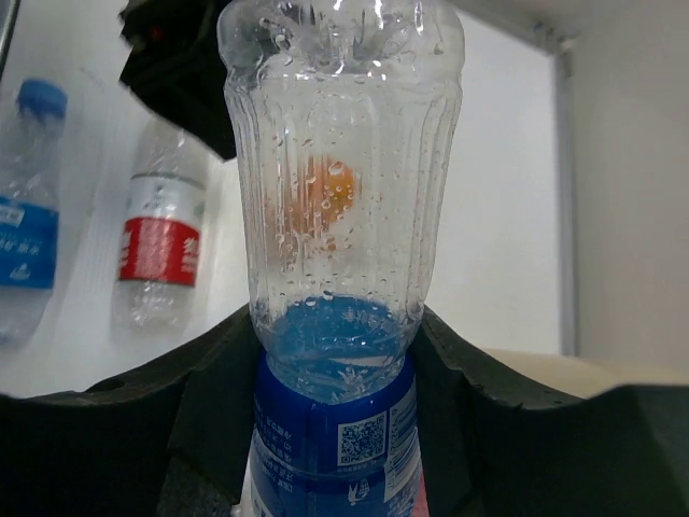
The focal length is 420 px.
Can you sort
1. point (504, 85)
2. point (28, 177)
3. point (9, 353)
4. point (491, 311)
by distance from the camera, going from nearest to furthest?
point (9, 353) → point (28, 177) → point (491, 311) → point (504, 85)

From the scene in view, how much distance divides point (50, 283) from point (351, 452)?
33.8cm

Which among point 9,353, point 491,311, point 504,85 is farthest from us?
point 504,85

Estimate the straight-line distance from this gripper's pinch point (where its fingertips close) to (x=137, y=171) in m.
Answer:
0.283

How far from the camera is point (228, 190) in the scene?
431mm

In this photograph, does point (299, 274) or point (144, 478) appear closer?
point (144, 478)

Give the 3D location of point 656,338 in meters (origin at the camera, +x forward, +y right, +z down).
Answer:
(0.547, 0.396, 0.109)

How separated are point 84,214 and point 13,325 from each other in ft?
0.345

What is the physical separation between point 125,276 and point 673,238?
639mm

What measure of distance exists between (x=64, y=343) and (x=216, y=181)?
7.76 inches

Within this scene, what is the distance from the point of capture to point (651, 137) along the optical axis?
59.4cm

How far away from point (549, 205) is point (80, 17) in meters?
0.630

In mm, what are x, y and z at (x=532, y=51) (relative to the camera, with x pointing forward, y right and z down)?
(680, 290, -332)

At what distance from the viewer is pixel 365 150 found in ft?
0.322

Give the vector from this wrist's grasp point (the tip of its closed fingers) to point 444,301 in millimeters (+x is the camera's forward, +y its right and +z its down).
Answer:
(382, 119, 38)

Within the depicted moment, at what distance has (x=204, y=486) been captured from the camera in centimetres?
6.4

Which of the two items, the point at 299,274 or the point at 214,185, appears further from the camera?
the point at 214,185

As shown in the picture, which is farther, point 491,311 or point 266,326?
point 491,311

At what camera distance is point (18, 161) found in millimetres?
354

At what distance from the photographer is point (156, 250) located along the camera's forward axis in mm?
338

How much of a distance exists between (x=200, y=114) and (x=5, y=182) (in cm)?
22.6

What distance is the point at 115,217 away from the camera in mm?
382

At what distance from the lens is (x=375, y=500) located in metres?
0.107

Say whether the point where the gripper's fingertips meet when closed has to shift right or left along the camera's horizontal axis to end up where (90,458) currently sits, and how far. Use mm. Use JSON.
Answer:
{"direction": "left", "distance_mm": 19}

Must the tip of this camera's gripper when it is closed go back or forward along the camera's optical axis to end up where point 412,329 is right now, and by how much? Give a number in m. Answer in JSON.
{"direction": "back", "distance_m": 0.033}

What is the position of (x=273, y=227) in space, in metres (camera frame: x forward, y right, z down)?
(0.104, -0.020, -0.007)

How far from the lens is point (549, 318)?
61.4cm
